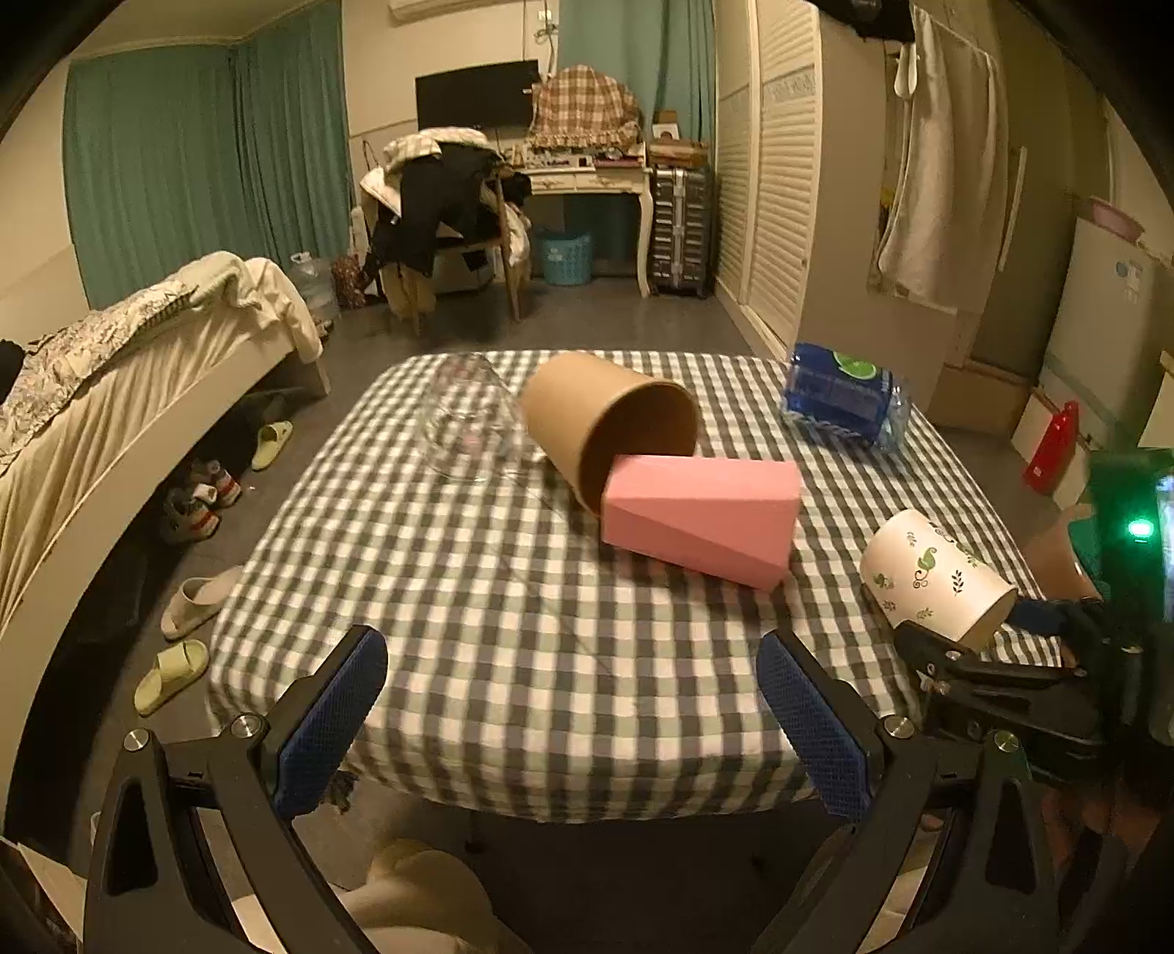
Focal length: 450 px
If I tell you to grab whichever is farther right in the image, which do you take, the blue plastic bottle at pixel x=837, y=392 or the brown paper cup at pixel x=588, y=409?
the blue plastic bottle
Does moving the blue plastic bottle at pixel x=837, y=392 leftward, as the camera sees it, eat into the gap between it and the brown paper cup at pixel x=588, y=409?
yes
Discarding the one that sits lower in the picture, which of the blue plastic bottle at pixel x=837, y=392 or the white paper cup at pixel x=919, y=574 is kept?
the blue plastic bottle
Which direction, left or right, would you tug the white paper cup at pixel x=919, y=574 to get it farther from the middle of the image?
right
